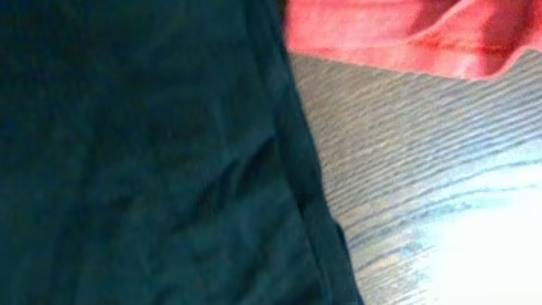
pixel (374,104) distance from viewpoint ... 19.4 centimeters
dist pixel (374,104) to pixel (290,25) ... 4.4 centimeters
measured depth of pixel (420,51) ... 18.9 centimeters
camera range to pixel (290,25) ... 18.8 centimeters
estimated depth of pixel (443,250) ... 20.1 centimeters
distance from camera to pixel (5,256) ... 20.0 centimeters
